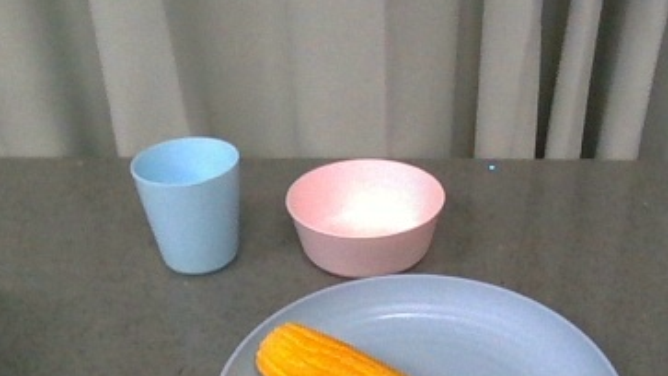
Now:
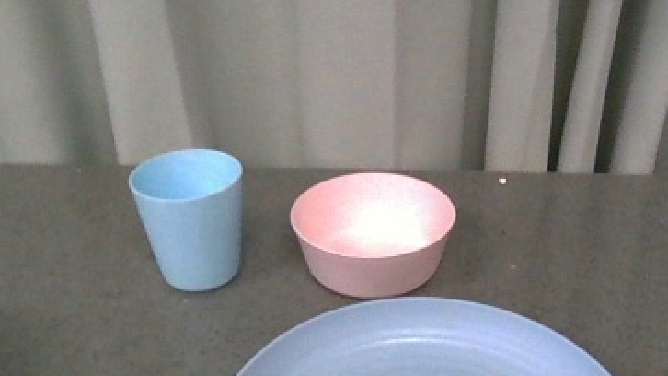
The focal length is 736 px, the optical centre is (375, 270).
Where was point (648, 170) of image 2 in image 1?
[633, 156]
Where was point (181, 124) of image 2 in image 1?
[179, 117]
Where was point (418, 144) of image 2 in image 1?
[409, 134]
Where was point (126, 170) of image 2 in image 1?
[126, 161]
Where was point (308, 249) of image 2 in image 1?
[303, 231]
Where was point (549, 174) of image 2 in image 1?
[537, 160]
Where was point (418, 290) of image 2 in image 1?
[410, 269]
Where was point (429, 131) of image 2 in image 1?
[420, 121]
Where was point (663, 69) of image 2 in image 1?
[644, 56]
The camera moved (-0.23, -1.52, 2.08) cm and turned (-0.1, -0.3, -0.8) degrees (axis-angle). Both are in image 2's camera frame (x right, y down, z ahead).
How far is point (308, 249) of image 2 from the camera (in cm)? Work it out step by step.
Same point in image 1: (303, 231)
Lens distortion: small
Without the rotation = (303, 231) rotated by (0.1, 0.3, 0.8) degrees = (307, 229)
Parallax in y = 229 − 249 = -20 px
Pixels from centre = 229 − 270 = -41 px
Depth = (focal length × move down − pixels from centre × move ahead) ÷ parallax = (736 × (-1.52) − (-41) × 2.08) ÷ (-20) = (-1118.72 − (-85.28)) ÷ (-20) = -1033.44 ÷ (-20) = 51.7 cm
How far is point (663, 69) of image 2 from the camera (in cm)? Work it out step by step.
Same point in image 1: (644, 56)
Lens distortion: small
Without the rotation = (644, 56) rotated by (0.1, 0.3, 0.8) degrees = (651, 58)
Parallax in x = 651 − 663 = -12 px
Pixels from centre = 651 − 375 = 276 px
Depth = (focal length × move right − pixels from centre × move ahead) ÷ parallax = (736 × (-0.23) − 276 × 2.08) ÷ (-12) = (-169.28 − 574.08) ÷ (-12) = -743.36 ÷ (-12) = 61.9 cm
